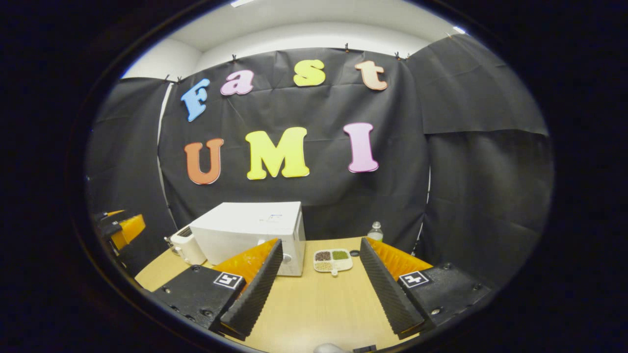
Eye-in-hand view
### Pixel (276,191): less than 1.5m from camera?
Yes

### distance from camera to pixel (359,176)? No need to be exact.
About 0.84m

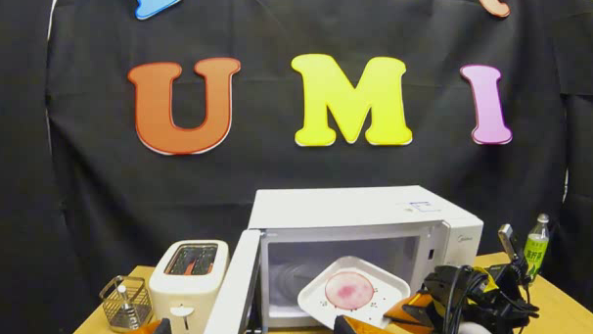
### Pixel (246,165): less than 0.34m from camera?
No

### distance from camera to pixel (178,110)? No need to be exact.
About 0.76m

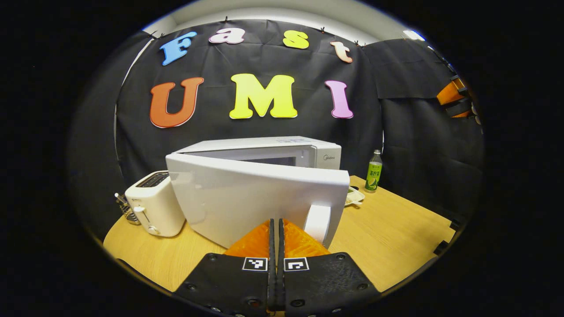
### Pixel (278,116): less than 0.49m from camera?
No

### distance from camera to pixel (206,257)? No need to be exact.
About 0.06m

